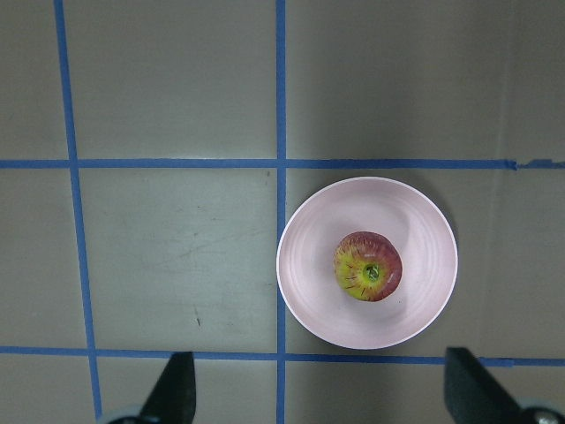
What would you say the width of the plate seen at column 309, row 292 is? (in cm) Answer: Best guess: 19.9 centimetres.
Guess how far the apple seen at column 368, row 268 is from the lens. (in cm) Answer: Somewhere near 40.6 centimetres.
Estimate the distance from the camera to the plate seen at column 309, row 292. (in cm) Answer: The plate seen at column 309, row 292 sits about 48.3 centimetres away.
